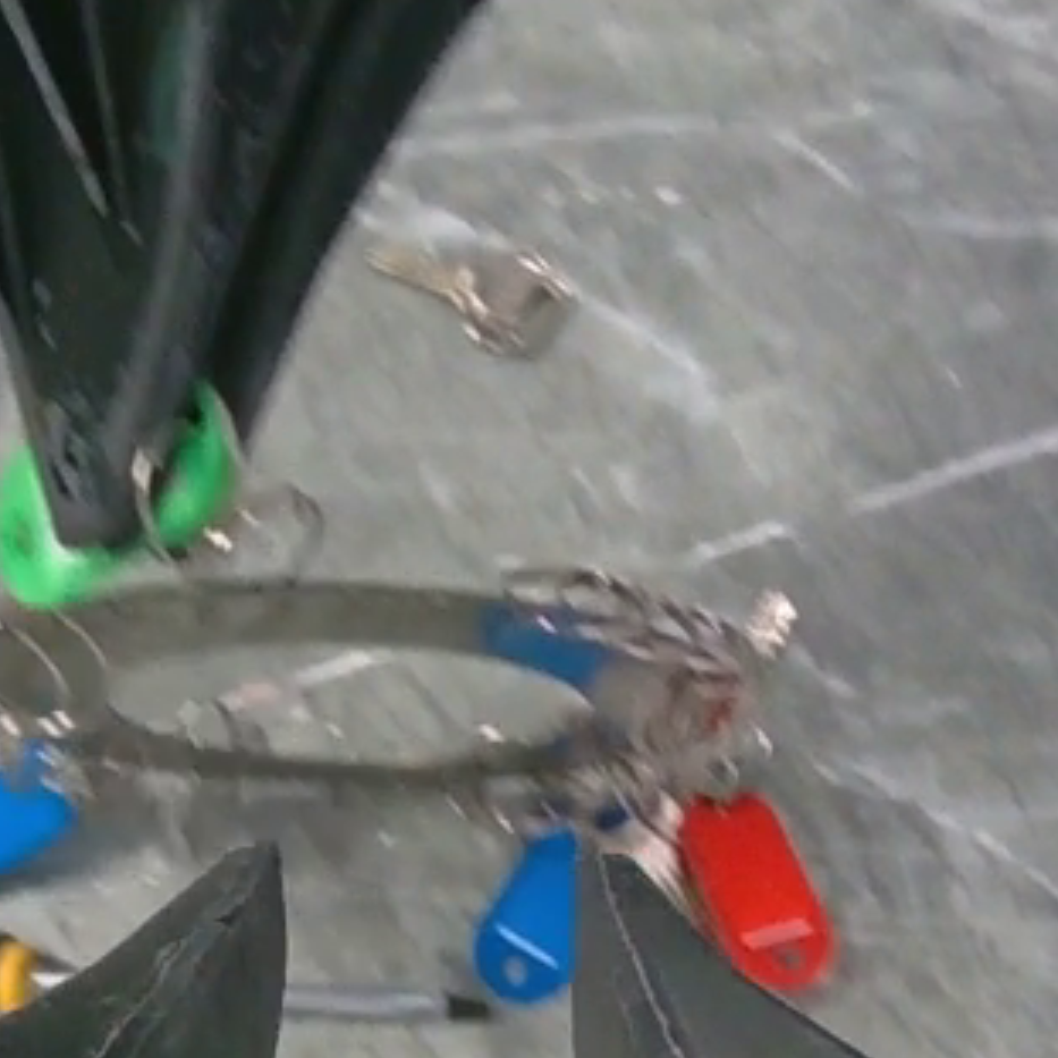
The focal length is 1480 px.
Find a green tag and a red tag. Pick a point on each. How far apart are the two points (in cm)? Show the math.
Green tag: at (56, 532), depth ≈ 18.6 cm
Red tag: at (746, 882), depth ≈ 30.8 cm
Offset across the image ≈ 12.3 cm
Depth offset = 30.8 - 18.6 = 12.2 cm
Total distance = sqrt(offset across the image^2 + depth offset^2) = sqrt(12.3^2 + 12.2^2) = 17.3 cm
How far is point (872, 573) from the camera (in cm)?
34.3
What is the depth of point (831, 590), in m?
0.34
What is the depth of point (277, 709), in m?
0.34
